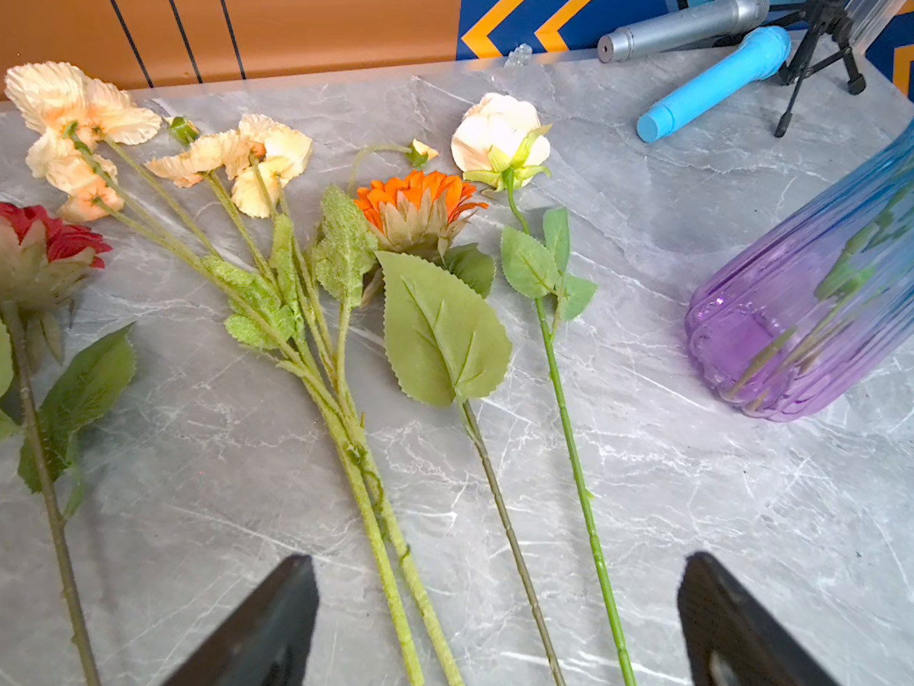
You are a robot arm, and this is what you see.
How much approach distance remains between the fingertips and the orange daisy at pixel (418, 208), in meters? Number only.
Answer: 0.222
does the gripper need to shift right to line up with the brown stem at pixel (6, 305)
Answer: No
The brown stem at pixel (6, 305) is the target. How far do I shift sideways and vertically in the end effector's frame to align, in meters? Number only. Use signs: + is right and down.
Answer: [-0.260, 0.028]
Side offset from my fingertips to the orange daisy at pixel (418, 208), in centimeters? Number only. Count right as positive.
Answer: -5.1
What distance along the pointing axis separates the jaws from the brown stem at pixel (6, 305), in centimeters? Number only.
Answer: 16.5
